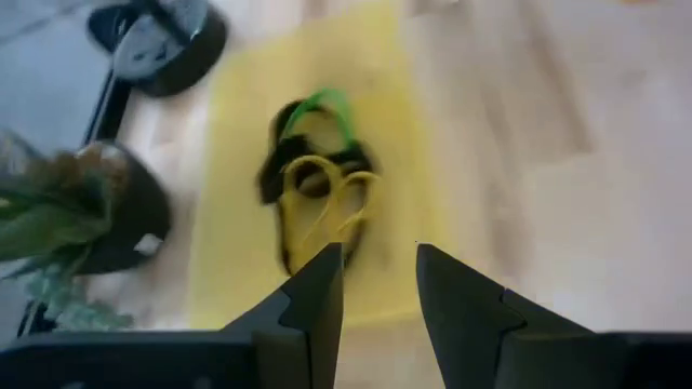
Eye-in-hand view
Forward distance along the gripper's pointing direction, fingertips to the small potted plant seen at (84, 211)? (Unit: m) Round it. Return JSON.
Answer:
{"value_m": 0.10}
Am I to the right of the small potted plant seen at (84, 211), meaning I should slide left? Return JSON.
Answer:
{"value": true}
